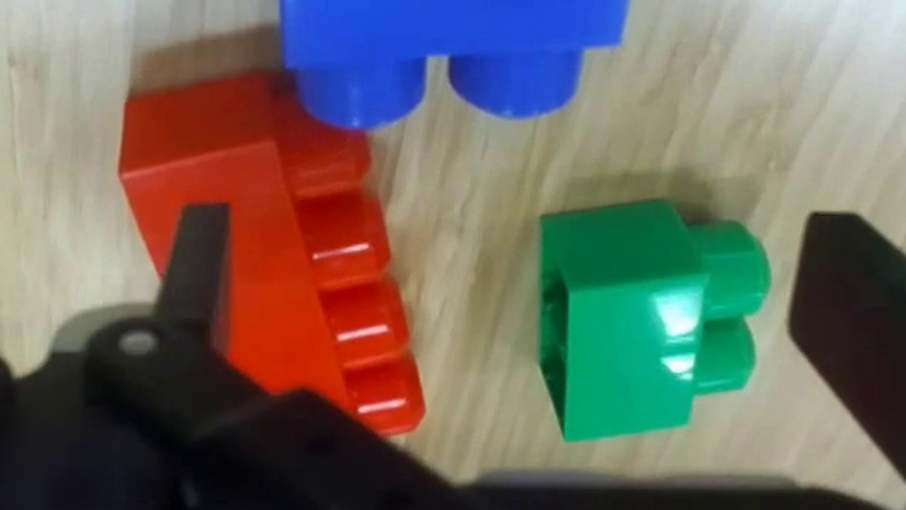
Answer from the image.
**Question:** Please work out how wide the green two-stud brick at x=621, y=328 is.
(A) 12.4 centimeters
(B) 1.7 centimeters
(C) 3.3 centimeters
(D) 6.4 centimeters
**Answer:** (D) 6.4 centimeters

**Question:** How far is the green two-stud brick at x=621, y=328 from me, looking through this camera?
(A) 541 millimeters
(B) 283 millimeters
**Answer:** (B) 283 millimeters

